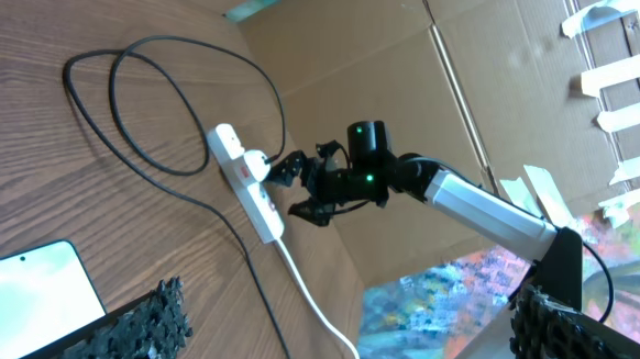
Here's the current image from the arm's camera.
The phone, left of the hand or right of it?
left
How far in front of the tool tip does the phone sit along the gripper's axis, ignoring sideways offset in cm? No need to be exact.
12
